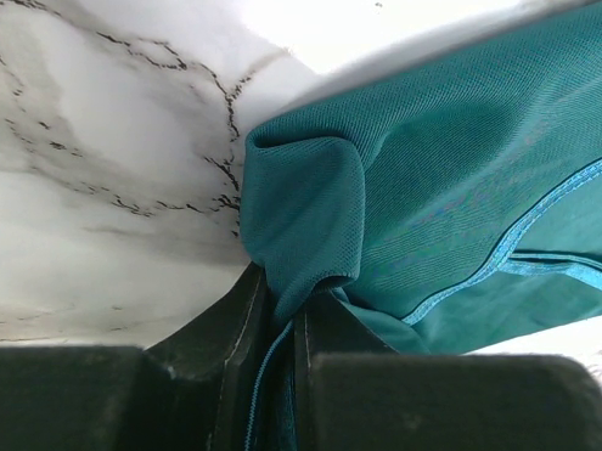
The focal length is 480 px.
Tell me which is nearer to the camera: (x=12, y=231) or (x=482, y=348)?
(x=12, y=231)

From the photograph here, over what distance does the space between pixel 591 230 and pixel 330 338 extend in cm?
16.0

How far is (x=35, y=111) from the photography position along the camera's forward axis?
0.284 feet

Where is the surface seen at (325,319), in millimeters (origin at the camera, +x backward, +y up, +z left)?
(-93, -18, -5)

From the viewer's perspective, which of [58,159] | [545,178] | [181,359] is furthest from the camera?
[545,178]

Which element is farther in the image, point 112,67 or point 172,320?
point 172,320

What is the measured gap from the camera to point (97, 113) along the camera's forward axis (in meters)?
0.09

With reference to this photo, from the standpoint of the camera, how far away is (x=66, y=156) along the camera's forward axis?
0.10m

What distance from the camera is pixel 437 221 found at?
151 mm

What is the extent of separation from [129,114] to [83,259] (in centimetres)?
5.1

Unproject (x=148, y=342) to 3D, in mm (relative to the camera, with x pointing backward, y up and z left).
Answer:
(-176, -42, 55)

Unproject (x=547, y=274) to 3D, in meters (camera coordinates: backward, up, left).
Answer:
(-0.216, -0.022, -0.113)

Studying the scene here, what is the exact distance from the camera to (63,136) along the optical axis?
0.304 ft

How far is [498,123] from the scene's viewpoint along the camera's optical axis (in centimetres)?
11.3

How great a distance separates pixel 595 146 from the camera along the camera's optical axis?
14.6 centimetres

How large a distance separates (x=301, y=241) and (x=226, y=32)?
2.00 inches

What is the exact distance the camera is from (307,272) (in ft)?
0.35

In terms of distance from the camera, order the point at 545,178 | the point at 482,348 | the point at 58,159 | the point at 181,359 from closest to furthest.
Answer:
the point at 181,359 < the point at 58,159 < the point at 545,178 < the point at 482,348

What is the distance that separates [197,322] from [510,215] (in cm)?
11.9

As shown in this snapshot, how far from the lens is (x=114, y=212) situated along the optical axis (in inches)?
4.49

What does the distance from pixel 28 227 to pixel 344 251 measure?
0.07m

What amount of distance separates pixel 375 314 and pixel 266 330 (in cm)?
10.1
